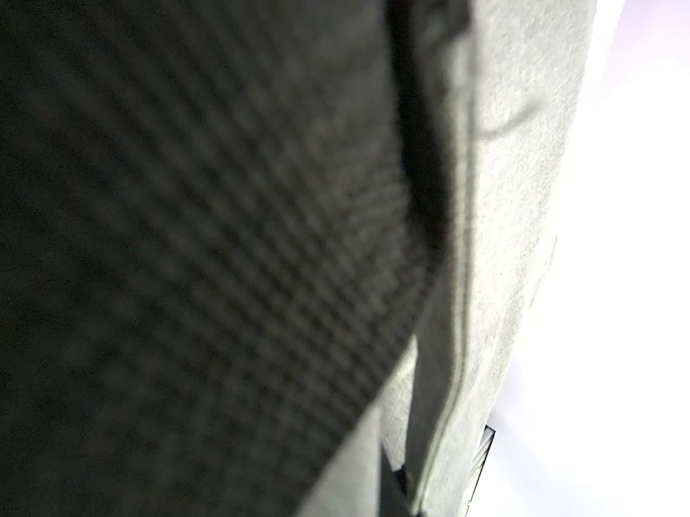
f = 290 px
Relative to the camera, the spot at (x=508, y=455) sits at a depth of 55cm.
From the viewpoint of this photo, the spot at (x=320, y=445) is 6cm away.
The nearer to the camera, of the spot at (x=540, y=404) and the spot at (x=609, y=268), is the spot at (x=609, y=268).
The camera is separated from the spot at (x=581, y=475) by 48cm.
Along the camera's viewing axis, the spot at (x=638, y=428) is 42cm out.
